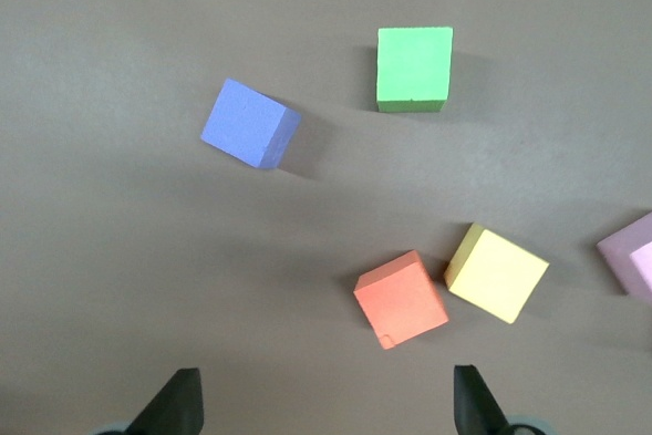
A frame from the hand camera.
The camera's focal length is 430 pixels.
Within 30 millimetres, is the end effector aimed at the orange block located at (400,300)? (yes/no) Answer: No
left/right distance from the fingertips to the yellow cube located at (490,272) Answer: 124 millimetres to the right
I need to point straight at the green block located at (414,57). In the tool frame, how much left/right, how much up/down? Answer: 60 millimetres to the right; 167 millimetres up
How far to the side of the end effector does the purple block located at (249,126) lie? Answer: 79 millimetres to the left
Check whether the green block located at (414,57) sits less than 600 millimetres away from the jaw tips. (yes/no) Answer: Yes
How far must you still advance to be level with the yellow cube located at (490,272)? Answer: Around 191 millimetres
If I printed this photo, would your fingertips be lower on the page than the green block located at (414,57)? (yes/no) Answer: Yes
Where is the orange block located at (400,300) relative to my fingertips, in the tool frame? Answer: 50 millimetres to the right; 37 millimetres down; 205 millimetres forward
